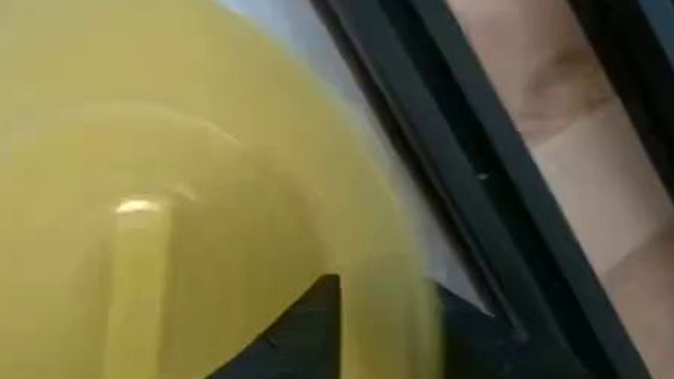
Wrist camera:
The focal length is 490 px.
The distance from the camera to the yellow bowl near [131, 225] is 5 inches.
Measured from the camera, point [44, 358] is 5 inches away.
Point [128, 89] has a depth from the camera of 5 inches.
